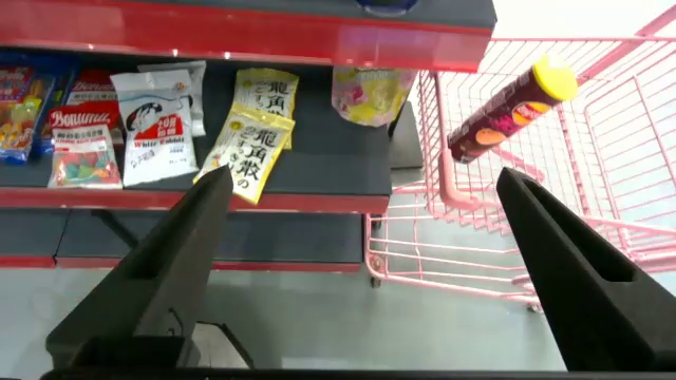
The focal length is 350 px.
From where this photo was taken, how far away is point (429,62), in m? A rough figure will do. The depth is 0.32 m.
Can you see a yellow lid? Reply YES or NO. YES
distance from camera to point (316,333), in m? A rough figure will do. Roughly 1.05 m from the viewpoint.
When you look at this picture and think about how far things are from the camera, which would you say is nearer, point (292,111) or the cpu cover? I can't spot any cpu cover.
